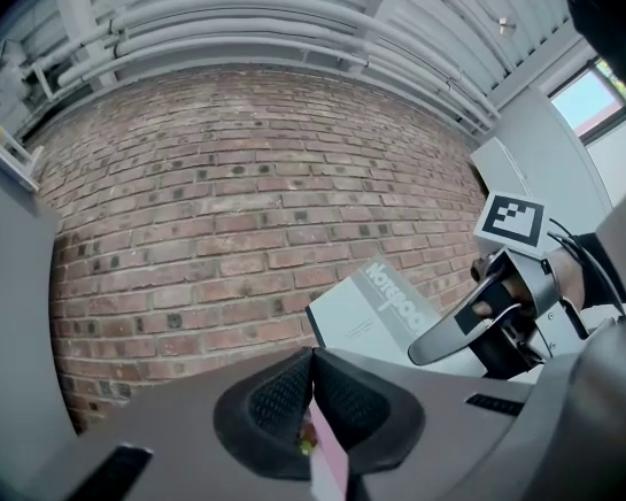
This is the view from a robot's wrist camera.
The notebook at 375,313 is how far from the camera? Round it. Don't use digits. nineteen centimetres
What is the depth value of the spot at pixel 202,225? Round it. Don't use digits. forty-two centimetres
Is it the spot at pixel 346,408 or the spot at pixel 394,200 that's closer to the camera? the spot at pixel 346,408
